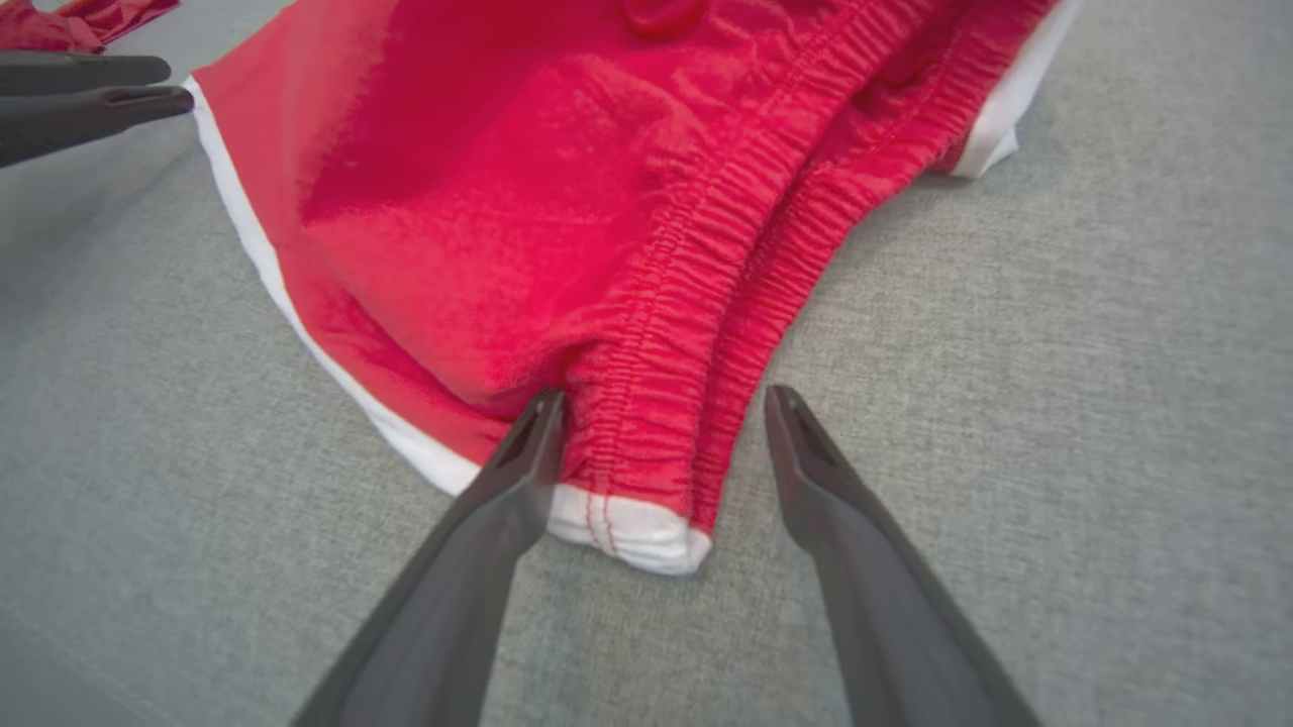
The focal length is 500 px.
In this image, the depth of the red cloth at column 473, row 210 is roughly 12.2 cm.
